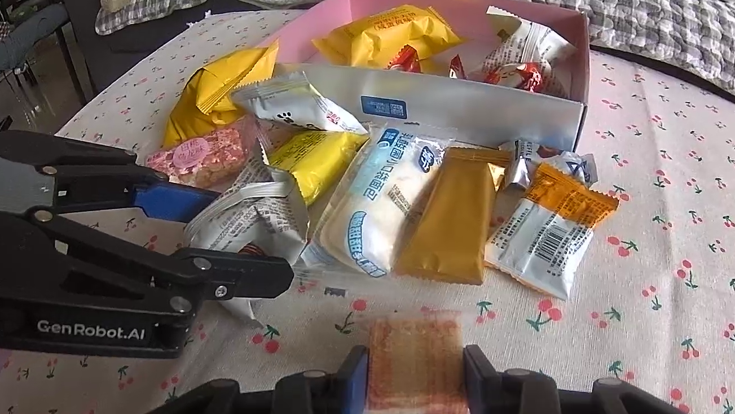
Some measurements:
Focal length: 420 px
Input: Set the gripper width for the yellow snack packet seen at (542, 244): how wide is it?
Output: 41 millimeters
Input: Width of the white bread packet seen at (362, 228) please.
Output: 40 millimeters
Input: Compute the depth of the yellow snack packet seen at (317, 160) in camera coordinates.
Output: 221 millimeters
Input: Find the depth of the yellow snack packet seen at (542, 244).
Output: 195 millimeters
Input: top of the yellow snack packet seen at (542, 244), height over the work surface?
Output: 18 millimeters
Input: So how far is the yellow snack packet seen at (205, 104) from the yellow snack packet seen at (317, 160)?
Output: 82 millimeters
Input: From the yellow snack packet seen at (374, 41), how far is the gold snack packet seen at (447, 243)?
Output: 197 millimeters
